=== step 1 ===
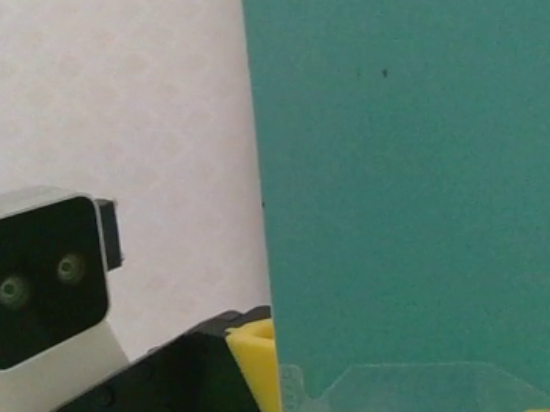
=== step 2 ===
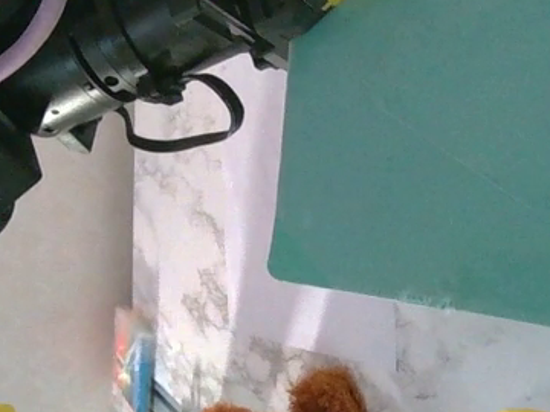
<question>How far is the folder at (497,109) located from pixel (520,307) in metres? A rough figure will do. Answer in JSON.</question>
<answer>{"result_m": 0.06}</answer>
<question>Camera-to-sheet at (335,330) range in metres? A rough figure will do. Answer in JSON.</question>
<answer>{"result_m": 0.39}</answer>
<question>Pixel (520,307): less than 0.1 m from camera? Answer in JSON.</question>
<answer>{"result": false}</answer>
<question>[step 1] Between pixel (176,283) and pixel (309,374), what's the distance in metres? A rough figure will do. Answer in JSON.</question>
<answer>{"result_m": 0.65}</answer>
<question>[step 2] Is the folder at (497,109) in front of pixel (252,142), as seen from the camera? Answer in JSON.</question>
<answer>{"result": true}</answer>
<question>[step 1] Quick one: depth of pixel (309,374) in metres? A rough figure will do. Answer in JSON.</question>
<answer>{"result_m": 0.11}</answer>
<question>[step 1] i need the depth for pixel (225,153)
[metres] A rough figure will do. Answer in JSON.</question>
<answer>{"result_m": 0.75}</answer>
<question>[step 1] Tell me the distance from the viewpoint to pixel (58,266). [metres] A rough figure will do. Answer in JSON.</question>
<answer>{"result_m": 0.17}</answer>
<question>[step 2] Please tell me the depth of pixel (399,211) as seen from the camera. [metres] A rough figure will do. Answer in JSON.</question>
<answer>{"result_m": 0.21}</answer>
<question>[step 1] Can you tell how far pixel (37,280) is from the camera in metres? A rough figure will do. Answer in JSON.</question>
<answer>{"result_m": 0.16}</answer>
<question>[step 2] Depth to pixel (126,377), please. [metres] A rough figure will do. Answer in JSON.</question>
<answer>{"result_m": 0.72}</answer>
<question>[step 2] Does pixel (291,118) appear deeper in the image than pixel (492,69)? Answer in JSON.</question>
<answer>{"result": true}</answer>
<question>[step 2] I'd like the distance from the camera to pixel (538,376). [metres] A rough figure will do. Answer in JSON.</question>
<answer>{"result_m": 0.27}</answer>
